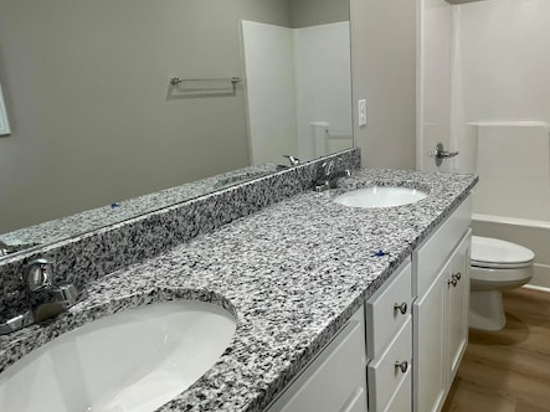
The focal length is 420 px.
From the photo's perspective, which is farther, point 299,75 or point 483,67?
point 483,67

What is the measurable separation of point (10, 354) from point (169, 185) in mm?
541

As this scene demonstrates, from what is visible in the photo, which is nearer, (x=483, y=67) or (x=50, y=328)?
(x=50, y=328)

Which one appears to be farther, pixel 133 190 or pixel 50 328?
pixel 133 190

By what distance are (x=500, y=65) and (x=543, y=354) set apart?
1.88 metres

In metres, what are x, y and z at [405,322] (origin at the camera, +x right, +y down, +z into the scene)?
(0.35, 0.31, 1.10)

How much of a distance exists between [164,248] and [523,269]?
171 centimetres

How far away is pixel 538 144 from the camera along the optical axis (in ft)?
8.81

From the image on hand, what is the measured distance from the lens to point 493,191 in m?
2.92

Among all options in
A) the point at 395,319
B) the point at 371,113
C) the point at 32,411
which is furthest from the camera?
the point at 371,113

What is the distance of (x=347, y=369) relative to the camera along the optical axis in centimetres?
81

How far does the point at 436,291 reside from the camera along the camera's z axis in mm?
1312

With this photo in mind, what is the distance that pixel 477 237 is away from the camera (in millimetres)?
2307

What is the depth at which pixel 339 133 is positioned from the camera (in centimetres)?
180

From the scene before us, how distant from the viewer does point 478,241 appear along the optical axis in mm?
2247

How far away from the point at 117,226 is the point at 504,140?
274 cm

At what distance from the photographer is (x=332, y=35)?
5.47 ft

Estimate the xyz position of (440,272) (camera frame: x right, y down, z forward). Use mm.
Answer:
(542, 216, 1334)

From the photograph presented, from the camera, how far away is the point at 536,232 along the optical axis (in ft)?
7.94

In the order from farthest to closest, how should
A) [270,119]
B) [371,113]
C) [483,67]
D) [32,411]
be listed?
[483,67] → [371,113] → [270,119] → [32,411]

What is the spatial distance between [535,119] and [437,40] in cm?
89

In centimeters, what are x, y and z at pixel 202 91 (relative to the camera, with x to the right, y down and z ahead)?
(-21, -33, 121)

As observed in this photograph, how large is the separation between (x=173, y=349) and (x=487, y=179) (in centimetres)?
275
